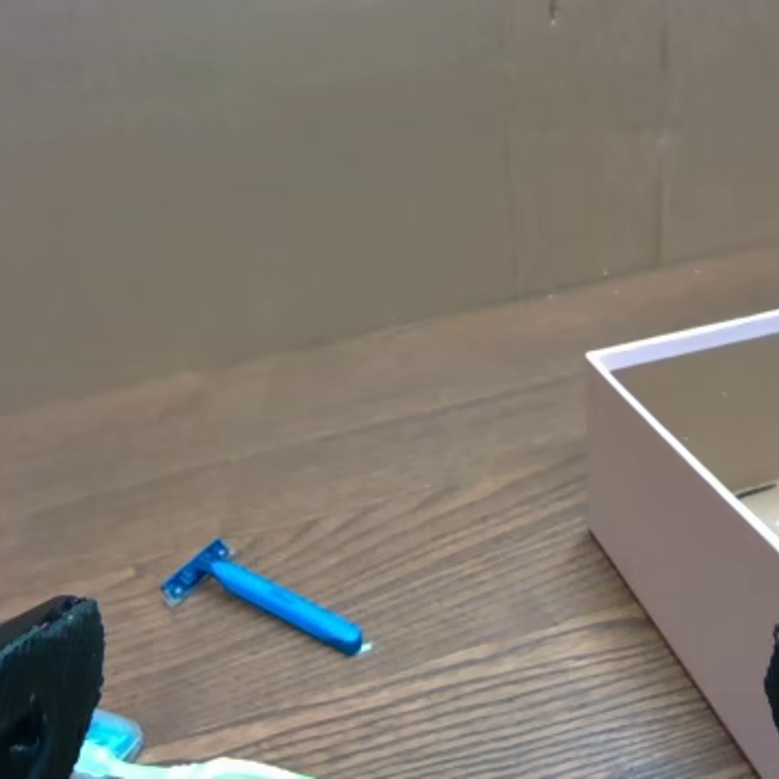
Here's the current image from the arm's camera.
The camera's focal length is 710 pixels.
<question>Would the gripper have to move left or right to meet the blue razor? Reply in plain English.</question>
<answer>Confirmed: left.</answer>
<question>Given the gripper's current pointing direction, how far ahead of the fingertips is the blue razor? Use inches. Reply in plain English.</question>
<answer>Something like 7 in.</answer>
